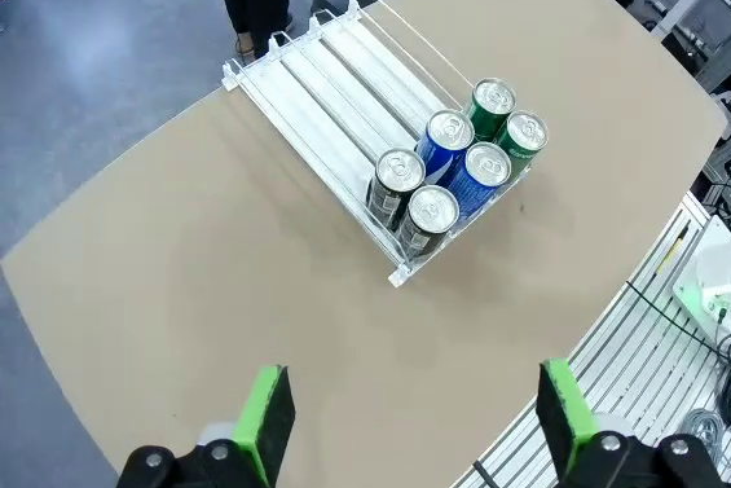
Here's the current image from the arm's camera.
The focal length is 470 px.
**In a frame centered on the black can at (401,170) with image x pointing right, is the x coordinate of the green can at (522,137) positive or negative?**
positive

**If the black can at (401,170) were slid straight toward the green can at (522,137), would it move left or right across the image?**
right

